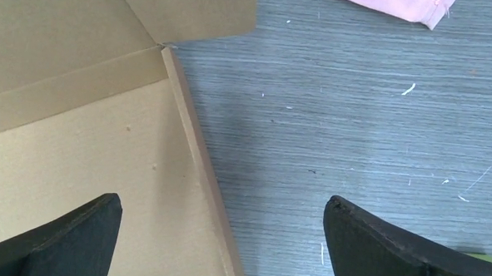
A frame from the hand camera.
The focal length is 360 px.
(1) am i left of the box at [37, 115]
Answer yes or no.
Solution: No.
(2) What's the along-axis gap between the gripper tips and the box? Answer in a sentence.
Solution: Measured along the approach axis, the fingertips are short of the box by 11.4 cm.
